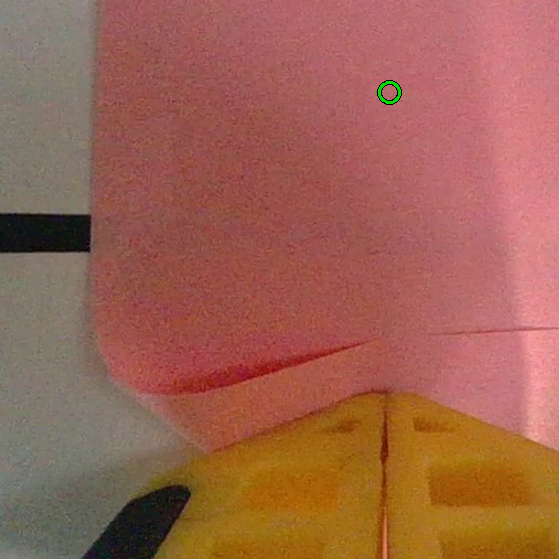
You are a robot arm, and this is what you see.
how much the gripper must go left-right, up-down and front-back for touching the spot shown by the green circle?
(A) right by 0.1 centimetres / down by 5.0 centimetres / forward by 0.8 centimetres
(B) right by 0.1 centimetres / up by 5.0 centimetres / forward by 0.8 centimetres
B
